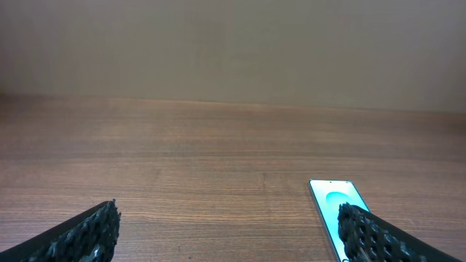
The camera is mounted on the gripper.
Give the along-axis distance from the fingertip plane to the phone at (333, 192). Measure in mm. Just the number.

194

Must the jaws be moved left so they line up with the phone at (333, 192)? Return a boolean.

false

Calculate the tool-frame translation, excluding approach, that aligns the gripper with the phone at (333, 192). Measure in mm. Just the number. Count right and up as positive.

(144, -155)

